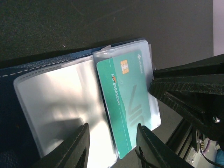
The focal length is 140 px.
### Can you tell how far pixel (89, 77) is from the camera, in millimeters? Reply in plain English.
I'd estimate 93mm.

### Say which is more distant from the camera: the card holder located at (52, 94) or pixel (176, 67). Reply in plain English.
The farther one is pixel (176, 67).

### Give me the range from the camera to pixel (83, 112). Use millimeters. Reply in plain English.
Maybe 90mm.

